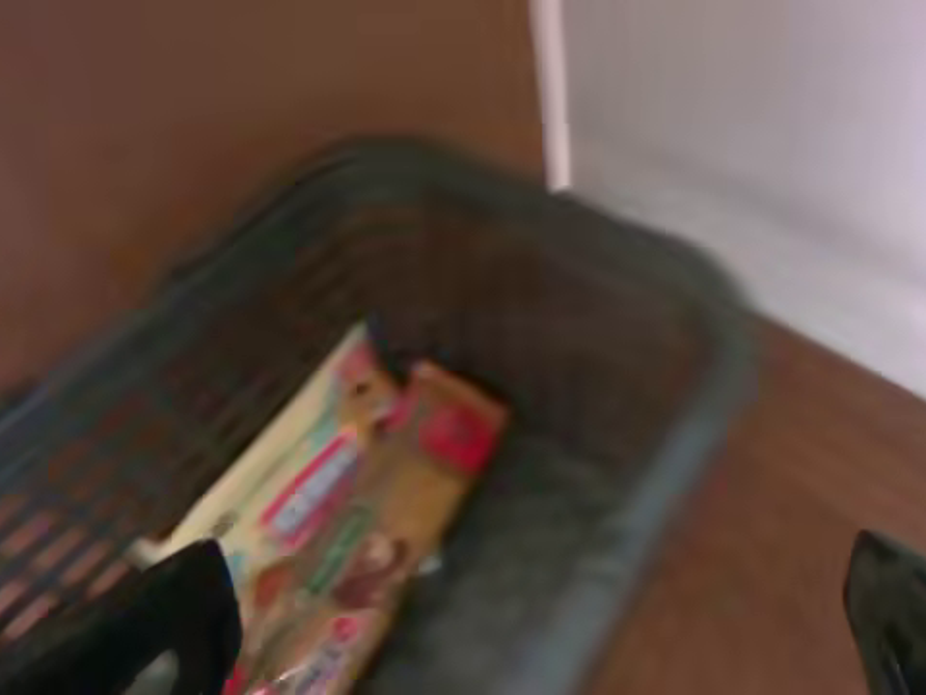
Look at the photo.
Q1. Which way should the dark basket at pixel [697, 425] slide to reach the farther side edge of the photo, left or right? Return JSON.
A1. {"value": "left"}

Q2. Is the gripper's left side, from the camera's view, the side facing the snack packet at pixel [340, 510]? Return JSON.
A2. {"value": "yes"}

